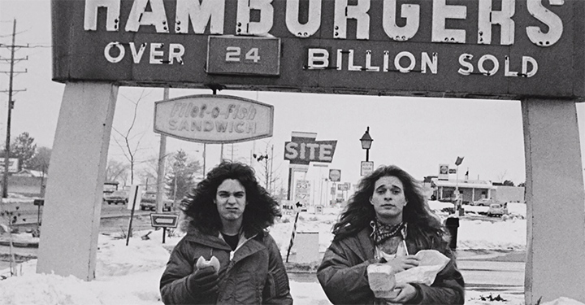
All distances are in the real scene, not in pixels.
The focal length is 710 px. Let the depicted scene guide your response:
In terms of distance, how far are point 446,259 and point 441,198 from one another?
28.1 ft

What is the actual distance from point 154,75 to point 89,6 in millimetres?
1303

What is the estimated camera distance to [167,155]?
11.9 meters

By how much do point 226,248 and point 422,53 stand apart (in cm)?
378

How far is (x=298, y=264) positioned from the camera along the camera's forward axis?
42.0 ft

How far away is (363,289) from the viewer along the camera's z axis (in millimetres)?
8086

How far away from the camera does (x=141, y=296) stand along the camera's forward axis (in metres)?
9.53

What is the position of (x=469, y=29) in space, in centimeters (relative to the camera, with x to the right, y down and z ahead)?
(238, -165, 960)

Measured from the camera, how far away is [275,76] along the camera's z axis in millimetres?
9656

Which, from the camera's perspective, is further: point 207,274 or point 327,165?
point 327,165

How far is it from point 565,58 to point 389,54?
7.69 ft

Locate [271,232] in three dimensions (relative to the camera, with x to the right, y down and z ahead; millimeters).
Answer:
(-374, 1439, 12891)

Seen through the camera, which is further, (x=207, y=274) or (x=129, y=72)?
(x=129, y=72)

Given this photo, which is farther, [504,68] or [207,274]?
[504,68]

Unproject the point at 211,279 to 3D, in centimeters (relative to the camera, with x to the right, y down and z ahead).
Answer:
(-91, 143, 803)

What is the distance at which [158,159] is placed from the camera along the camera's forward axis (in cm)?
1236

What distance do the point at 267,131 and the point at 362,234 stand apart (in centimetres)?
200

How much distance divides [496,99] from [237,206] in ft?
13.3

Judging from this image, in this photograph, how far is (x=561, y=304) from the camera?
9.22m

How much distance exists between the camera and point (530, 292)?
968 centimetres

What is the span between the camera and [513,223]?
33688mm
